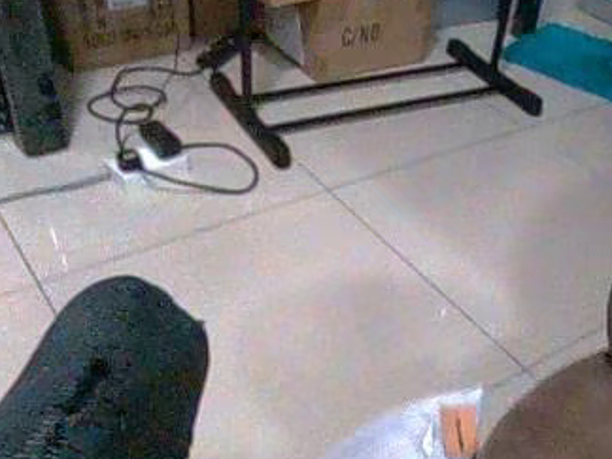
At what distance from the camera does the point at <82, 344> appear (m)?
0.08
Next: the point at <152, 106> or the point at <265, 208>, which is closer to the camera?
point at <265, 208>
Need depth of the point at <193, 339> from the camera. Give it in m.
0.10
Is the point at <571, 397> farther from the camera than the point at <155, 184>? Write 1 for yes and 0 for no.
0
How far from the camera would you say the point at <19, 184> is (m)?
1.41
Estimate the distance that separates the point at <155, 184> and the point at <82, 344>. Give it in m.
1.36
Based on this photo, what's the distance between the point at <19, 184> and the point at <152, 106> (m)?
0.33
